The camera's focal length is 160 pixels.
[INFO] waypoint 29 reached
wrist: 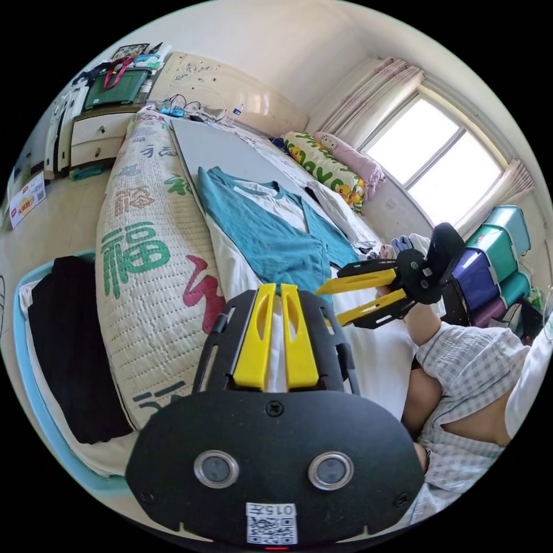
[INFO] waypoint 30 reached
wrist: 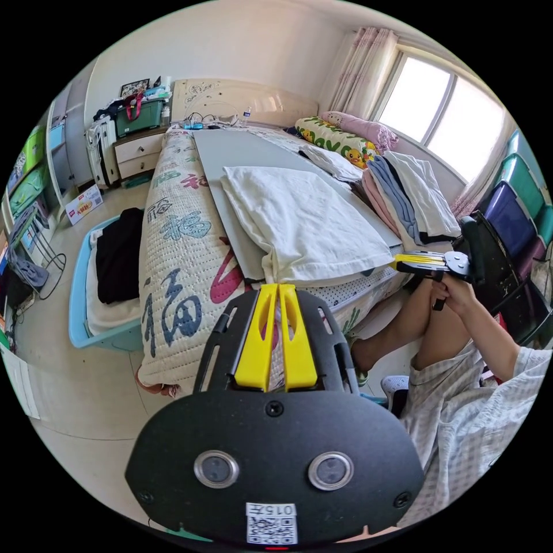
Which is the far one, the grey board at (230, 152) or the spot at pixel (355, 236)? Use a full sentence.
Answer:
Comparing how far the grey board at (230, 152) and the spot at pixel (355, 236) are from the camera, the farther is the grey board at (230, 152).
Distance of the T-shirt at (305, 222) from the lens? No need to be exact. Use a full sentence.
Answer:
The T-shirt at (305, 222) lies at roughly 0.25 m from the camera.
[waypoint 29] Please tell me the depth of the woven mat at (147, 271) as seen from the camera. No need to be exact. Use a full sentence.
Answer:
The distance from the camera to the woven mat at (147, 271) is 0.14 m.
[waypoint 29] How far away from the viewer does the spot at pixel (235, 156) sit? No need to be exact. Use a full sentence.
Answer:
The z-distance from the camera to the spot at pixel (235, 156) is 0.44 m.
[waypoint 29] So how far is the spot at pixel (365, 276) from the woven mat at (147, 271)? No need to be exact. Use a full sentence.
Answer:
The Euclidean distance from the spot at pixel (365, 276) to the woven mat at (147, 271) measures 0.23 m.
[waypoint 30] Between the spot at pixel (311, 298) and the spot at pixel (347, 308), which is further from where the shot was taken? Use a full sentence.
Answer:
Of the spot at pixel (347, 308) and the spot at pixel (311, 298), the one sitting further away is the spot at pixel (347, 308).
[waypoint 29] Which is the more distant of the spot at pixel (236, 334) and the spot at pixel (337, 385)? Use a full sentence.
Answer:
Of the pair the spot at pixel (236, 334) and the spot at pixel (337, 385), the one farther out is the spot at pixel (236, 334).
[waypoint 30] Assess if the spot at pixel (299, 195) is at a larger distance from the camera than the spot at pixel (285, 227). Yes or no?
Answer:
Yes.
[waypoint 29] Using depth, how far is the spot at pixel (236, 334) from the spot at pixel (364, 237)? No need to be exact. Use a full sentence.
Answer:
From the spot at pixel (236, 334) to the spot at pixel (364, 237) it is 0.73 m.
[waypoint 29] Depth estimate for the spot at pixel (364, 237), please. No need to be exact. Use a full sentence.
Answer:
The spot at pixel (364, 237) sits 0.64 m from the camera.
